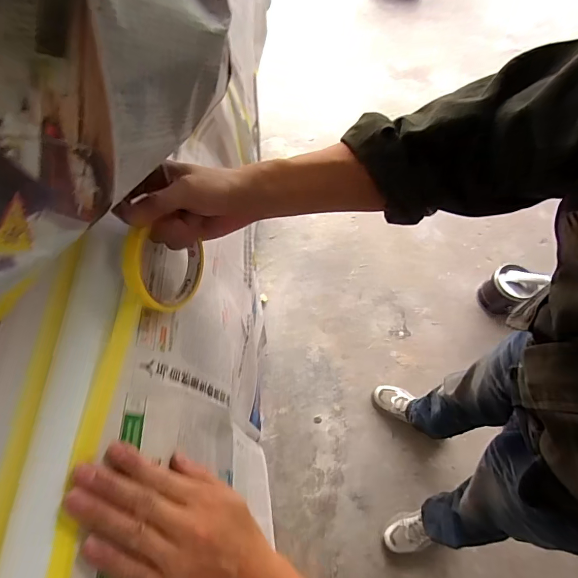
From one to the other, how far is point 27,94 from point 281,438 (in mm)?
1244

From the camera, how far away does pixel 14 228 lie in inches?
7.99

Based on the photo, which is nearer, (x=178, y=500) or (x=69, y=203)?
(x=69, y=203)

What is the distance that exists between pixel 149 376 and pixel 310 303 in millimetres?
1182

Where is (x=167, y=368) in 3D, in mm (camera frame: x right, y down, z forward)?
(-107, 70, 336)

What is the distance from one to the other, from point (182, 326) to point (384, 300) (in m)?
1.196

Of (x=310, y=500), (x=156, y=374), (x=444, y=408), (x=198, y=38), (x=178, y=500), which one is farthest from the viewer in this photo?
(x=310, y=500)

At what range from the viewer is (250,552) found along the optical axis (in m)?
0.291

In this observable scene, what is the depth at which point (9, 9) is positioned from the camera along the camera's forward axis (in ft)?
0.605

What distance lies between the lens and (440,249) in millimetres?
1491

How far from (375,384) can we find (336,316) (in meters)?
0.279

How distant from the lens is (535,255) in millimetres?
1464

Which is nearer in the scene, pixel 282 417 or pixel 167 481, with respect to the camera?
pixel 167 481

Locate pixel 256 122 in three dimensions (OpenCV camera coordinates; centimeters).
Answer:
(-12.4, -63.2, 144.1)

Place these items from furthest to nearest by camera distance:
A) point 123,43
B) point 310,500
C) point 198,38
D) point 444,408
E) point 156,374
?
point 310,500, point 444,408, point 156,374, point 198,38, point 123,43

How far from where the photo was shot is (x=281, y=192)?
14.45 inches

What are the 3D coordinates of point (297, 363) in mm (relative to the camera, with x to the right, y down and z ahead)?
(32, 270, 1368)

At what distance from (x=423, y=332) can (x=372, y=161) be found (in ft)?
3.865

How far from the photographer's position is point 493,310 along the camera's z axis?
1422 mm

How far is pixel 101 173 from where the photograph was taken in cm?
22.2

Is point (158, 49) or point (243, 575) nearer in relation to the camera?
point (158, 49)

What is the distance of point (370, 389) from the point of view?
1338 millimetres

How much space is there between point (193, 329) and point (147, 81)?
0.746ft
